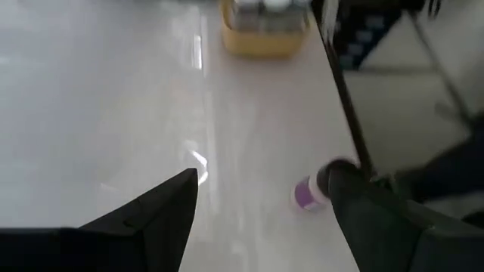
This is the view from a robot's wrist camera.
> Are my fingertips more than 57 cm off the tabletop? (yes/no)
No.
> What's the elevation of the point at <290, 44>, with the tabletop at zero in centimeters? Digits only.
3.7
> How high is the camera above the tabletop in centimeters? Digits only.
34.1
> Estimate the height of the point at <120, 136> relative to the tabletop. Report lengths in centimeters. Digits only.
0.0
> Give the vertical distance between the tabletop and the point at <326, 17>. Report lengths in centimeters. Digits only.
2.4
